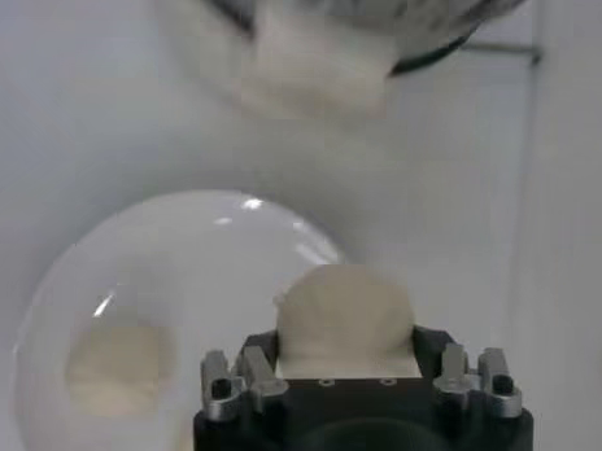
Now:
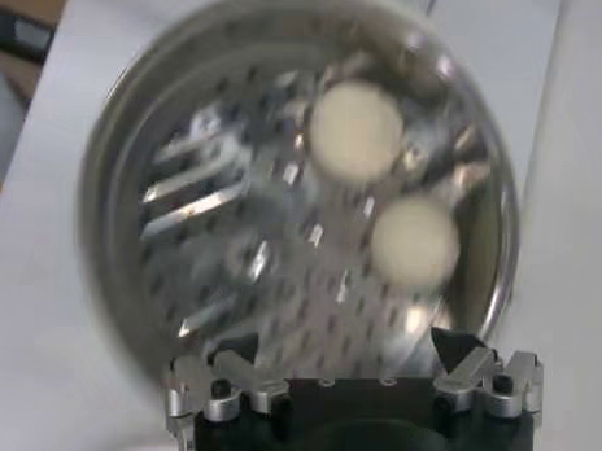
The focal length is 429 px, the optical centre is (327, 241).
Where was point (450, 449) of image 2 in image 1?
on the gripper
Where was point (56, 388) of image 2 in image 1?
[82, 135]
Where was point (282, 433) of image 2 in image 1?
on the gripper
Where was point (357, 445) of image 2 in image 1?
on the gripper
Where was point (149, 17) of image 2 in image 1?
out of view
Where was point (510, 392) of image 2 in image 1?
on the gripper
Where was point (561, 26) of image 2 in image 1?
out of view
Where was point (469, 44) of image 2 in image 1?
out of view
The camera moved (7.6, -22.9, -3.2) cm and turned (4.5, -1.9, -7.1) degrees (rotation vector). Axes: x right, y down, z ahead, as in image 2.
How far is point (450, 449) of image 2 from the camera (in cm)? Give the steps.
Match in image 1: it moves with the camera, so can't triangulate
Estimated depth ~ 13.2 cm
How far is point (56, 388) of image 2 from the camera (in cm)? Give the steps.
Match in image 1: (82, 135)
Lens distortion: small
Without the rotation = (82, 135) rotated by (-4.5, 1.9, 7.1) degrees = (117, 144)
Parallax in y = 144 - 388 = -244 px
Pixels from centre = 144 - 241 = -97 px
Depth = (focal length * move down - pixels from centre * move ahead) / parallax = (429 * (-22.9) - (-97) * (-3.2)) / (-244) = (-9824.1 - 310.4) / (-244) = -10134.5 / (-244) = 41.5 cm
